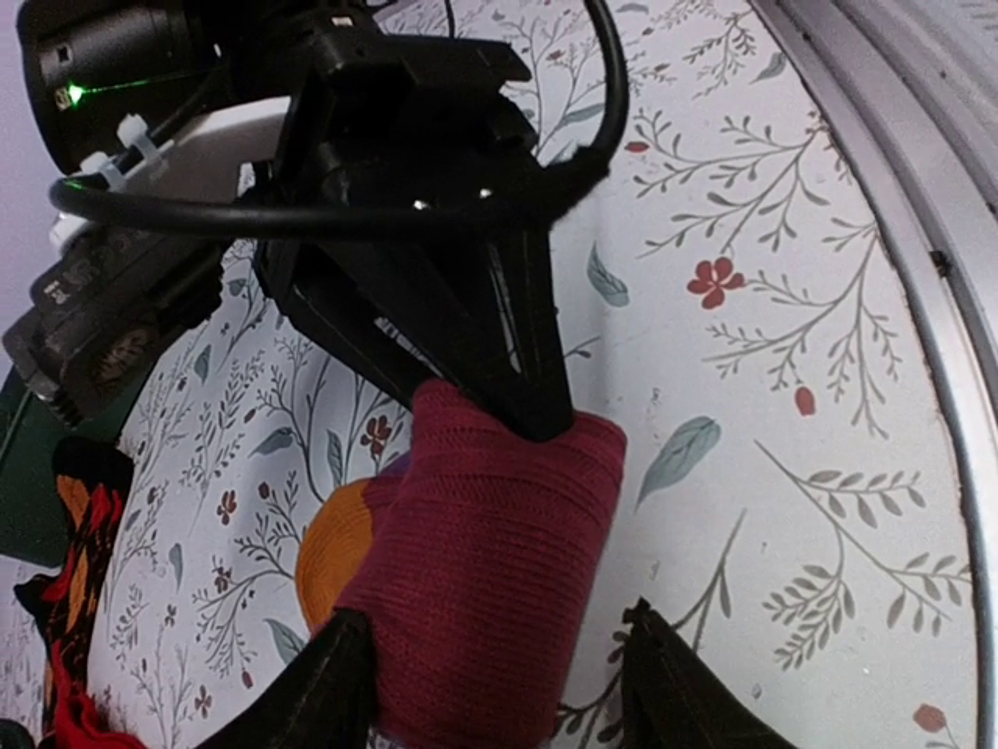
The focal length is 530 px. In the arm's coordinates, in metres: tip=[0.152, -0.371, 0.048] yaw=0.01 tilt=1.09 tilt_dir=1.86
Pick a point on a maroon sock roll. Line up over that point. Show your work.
Maroon sock roll: pixel (484, 578)
Where the gripper would land: (495, 635)
Gap right in the image ≈ -0.001 m
Gap up in the image ≈ 0.011 m
Image right, in the arm's axes = (cos(yaw), sin(yaw)) = (cos(0.01), sin(0.01)) = (1.000, 0.010)
Image up, in the arm's axes = (-sin(yaw), cos(yaw)) = (-0.010, 1.000)
Move = gap right * image right + gap up * image up = -0.001 * (1.000, 0.010) + 0.011 * (-0.010, 1.000) = (-0.001, 0.011) m
New position = tip + move = (0.152, -0.371) + (-0.001, 0.011) = (0.151, -0.360) m
Length of the move = sqrt((-0.001)^2 + 0.011^2) = 0.011 m
Lined up already (within 0.02 m)? 0.011 < 0.02, so yes
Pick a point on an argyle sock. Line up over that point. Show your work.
Argyle sock: pixel (77, 546)
Where the gripper would land: (495, 635)
Gap right in the image ≈ -0.355 m
Gap up in the image ≈ 0.040 m
Image right, in the arm's axes = (cos(yaw), sin(yaw)) = (cos(0.01), sin(0.01)) = (1.000, 0.010)
Image up, in the arm's axes = (-sin(yaw), cos(yaw)) = (-0.010, 1.000)
Move = gap right * image right + gap up * image up = -0.355 * (1.000, 0.010) + 0.040 * (-0.010, 1.000) = (-0.355, 0.036) m
New position = tip + move = (0.152, -0.371) + (-0.355, 0.036) = (-0.203, -0.335) m
Length of the move = sqrt((-0.355)^2 + 0.036^2) = 0.357 m
Lined up already (within 0.02 m)? 0.357 >= 0.02, so no
